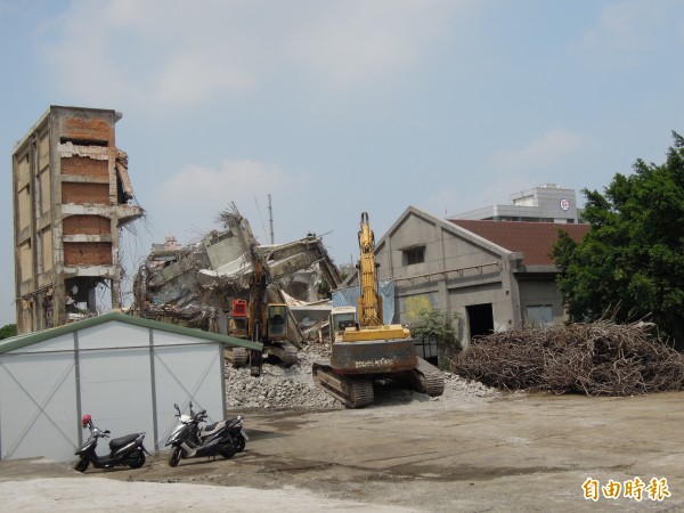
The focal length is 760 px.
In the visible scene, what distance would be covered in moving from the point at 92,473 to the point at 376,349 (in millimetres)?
9960

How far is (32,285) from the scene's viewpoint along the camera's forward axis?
3142cm

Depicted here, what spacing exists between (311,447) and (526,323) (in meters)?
16.1

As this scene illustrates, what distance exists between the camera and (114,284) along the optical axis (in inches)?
1192

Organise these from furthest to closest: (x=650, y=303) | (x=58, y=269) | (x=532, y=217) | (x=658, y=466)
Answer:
(x=532, y=217), (x=58, y=269), (x=650, y=303), (x=658, y=466)

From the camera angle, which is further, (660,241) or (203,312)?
(203,312)

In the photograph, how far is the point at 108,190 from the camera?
29406 millimetres

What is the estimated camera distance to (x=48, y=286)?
1169 inches

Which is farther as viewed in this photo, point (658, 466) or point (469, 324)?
point (469, 324)

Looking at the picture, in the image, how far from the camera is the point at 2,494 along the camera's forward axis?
29.5ft

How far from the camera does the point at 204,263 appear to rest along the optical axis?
1348 inches

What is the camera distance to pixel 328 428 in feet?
58.3

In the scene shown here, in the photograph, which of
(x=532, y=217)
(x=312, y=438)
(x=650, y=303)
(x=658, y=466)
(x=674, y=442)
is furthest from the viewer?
(x=532, y=217)

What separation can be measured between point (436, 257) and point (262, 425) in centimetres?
1535

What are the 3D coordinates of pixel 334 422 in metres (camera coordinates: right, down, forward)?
(-0.18, 4.11, 18.94)

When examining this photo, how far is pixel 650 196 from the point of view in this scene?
2428 centimetres

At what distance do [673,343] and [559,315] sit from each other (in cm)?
577

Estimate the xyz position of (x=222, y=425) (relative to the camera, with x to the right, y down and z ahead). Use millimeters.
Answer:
(-2144, 3047, 13758)

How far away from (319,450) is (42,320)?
20336 millimetres

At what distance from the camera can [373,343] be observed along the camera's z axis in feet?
70.5

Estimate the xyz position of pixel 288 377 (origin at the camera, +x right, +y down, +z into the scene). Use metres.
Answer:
(-1.84, 4.21, 26.48)

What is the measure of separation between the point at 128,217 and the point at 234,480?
20.3m

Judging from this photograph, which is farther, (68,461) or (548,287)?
(548,287)
